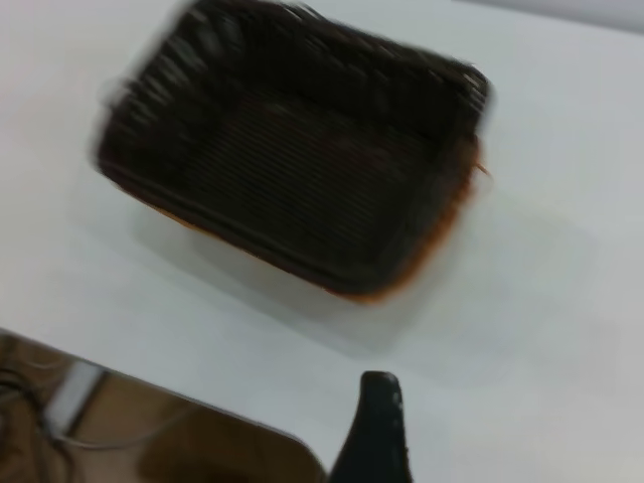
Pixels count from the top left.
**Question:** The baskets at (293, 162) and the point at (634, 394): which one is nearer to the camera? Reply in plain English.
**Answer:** Closer: the point at (634, 394)

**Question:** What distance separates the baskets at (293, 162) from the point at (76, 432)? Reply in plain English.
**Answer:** The distance is about 1.057 m.

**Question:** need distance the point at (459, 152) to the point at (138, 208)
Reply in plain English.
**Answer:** Just about 0.354 m.

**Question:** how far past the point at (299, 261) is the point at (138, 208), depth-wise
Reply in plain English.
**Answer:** Roughly 0.181 m farther from the camera.

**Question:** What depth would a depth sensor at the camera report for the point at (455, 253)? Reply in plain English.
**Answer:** Maybe 0.594 m.

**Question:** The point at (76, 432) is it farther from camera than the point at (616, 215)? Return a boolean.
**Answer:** True

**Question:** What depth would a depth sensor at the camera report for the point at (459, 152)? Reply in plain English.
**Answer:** 0.464 m, roughly.

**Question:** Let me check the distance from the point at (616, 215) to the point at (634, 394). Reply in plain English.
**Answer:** Estimated: 0.179 m.

